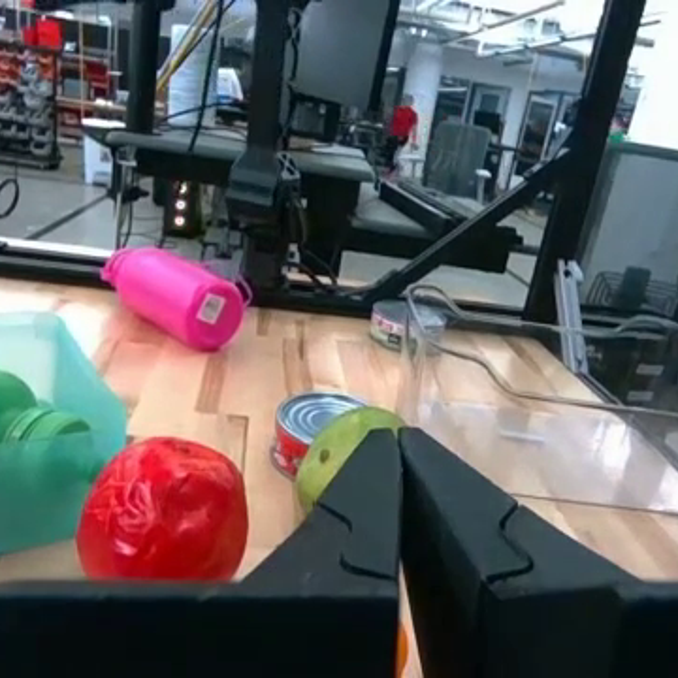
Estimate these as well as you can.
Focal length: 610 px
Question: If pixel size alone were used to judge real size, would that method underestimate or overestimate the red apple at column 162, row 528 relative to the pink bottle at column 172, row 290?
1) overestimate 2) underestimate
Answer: 1

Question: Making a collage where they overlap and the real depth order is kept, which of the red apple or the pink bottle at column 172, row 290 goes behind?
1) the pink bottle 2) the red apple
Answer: 1

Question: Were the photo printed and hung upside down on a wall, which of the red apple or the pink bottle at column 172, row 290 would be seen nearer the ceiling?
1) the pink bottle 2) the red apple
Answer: 2

